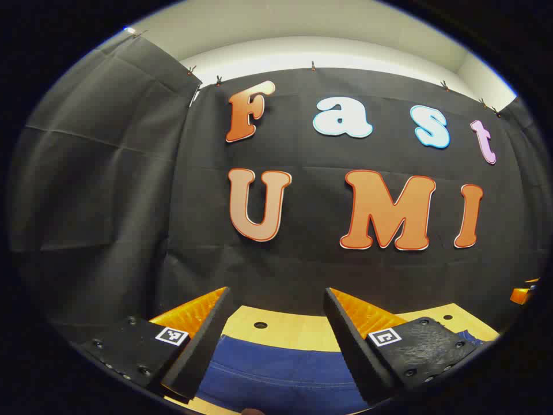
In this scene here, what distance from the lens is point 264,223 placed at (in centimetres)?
70.7

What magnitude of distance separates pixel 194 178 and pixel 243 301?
2.377ft

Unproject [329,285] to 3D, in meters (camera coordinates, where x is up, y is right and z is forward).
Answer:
(-0.364, 0.217, 0.674)

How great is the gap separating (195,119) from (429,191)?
1147 mm

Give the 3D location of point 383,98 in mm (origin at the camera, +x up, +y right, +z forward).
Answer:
(516, 443, 542)

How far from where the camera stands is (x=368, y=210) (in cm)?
60.3

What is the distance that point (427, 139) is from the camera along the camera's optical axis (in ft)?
1.645

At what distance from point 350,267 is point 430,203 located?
0.431 m

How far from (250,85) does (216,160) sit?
45.9 centimetres

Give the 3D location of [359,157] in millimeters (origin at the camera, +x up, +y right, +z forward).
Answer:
(209, 304, 604)

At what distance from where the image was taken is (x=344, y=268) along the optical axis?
0.653 meters

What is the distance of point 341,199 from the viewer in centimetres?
63.6

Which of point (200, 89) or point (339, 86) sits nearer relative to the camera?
point (339, 86)

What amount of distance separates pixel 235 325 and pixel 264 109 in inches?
41.70

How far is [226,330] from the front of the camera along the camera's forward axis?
1.842 feet

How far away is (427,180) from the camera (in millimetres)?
519

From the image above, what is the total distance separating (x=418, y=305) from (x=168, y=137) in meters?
1.562

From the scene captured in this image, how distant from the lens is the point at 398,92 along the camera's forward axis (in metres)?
0.510

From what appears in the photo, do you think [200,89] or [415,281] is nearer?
[415,281]

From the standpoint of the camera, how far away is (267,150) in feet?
2.297
